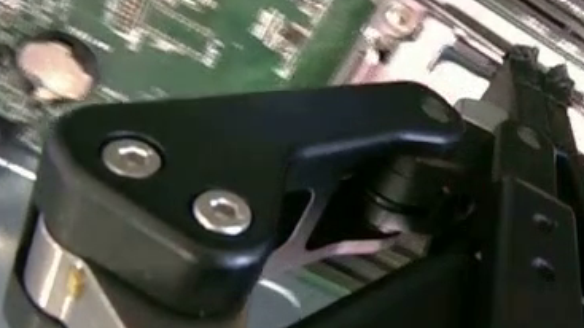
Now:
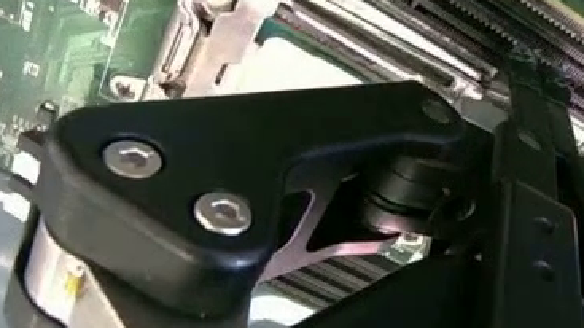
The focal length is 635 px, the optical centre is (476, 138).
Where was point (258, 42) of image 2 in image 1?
[429, 68]
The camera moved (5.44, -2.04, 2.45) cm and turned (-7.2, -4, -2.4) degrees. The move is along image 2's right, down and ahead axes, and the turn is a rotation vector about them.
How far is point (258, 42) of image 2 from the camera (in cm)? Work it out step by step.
Same point in image 1: (429, 68)
Lens distortion: small
Without the rotation = (429, 68) rotated by (7.2, 4, 2.4) degrees = (478, -15)
Disparity in x = 478 - 258 = 220 px
Pixels from centre = 478 - 476 = 2 px
Depth = (focal length * move right - pixels from centre * move ahead) / disparity = (635 * 5.44 - 2 * 2.45) / 220 = (3454.4 - 4.9) / 220 = 3449.5 / 220 = 15.7 cm
